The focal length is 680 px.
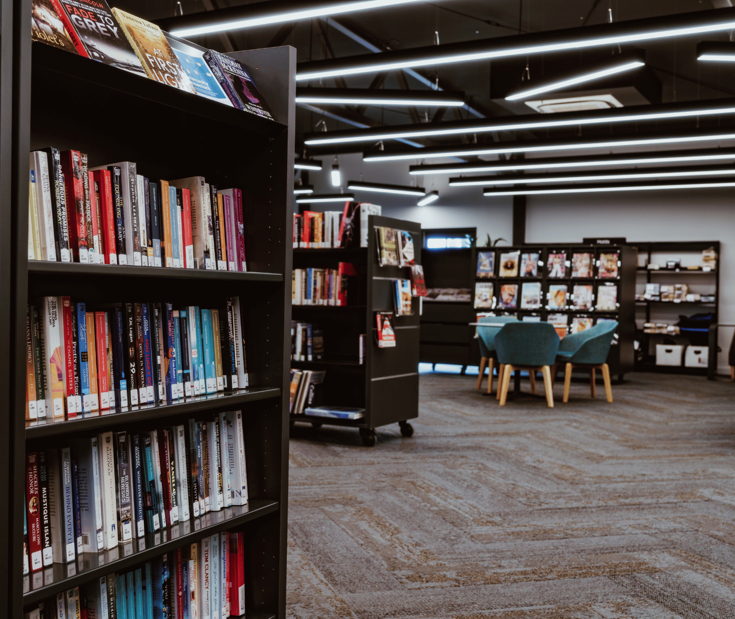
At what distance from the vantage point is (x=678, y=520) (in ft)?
11.7

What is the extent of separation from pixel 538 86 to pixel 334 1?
6.62ft

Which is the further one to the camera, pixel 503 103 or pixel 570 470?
pixel 503 103

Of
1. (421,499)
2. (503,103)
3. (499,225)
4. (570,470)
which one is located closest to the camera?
(421,499)

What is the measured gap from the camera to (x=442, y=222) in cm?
1261

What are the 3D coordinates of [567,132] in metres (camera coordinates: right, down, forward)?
(3.19, -2.81, 10.78)

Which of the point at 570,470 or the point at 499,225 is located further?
the point at 499,225

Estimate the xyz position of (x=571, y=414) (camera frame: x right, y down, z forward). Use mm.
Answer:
(2015, 1040, 6691)

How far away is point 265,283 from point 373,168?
38.6 feet

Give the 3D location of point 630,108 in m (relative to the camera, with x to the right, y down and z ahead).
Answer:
(2.19, -1.67, 5.63)

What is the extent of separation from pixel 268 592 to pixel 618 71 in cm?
419

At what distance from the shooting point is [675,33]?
12.3 feet

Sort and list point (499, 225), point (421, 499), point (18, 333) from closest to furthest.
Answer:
1. point (18, 333)
2. point (421, 499)
3. point (499, 225)

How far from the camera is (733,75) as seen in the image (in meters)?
8.52

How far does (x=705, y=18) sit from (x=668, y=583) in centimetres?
288

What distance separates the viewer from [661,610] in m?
2.54

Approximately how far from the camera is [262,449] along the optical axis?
204 cm

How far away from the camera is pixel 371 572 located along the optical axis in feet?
9.37

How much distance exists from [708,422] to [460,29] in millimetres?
4845

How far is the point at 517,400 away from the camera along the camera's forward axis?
7547 millimetres

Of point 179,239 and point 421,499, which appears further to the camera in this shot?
point 421,499

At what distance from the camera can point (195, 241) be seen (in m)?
1.86

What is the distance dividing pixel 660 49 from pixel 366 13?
341 centimetres
